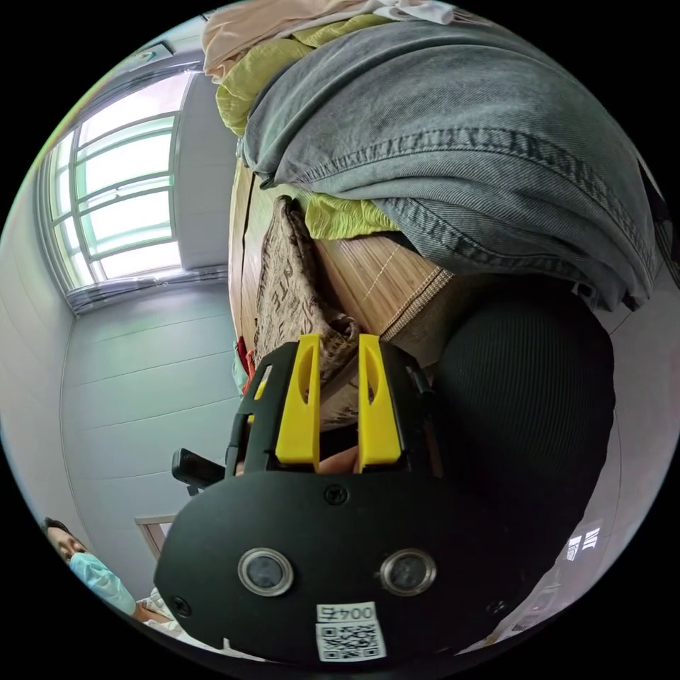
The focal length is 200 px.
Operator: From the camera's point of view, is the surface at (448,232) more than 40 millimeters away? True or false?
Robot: True.
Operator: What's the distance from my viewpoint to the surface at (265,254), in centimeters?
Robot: 35.9 centimeters.
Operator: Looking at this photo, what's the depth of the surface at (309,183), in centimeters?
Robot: 15.9 centimeters.
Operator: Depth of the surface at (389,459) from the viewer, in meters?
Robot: 0.061 meters.
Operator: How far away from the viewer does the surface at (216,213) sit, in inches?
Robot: 56.8 inches.
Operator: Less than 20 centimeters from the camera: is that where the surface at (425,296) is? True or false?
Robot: True.
